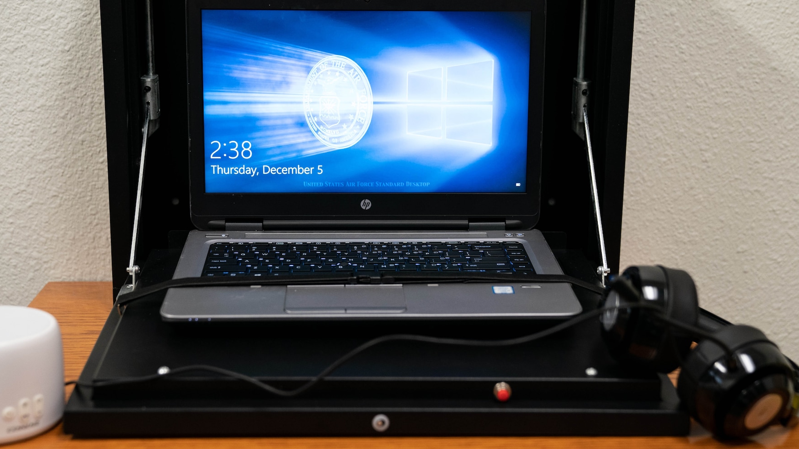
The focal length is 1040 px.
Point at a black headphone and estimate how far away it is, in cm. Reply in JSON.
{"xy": [709, 369], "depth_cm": 75.0}
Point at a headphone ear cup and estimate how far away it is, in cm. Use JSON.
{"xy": [736, 383], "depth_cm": 73.9}
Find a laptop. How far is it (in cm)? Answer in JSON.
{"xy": [364, 155], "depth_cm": 105.2}
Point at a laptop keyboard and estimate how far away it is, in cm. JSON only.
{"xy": [363, 258], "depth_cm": 97.8}
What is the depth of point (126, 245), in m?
1.019
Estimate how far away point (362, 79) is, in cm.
104.0
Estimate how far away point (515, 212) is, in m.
1.058
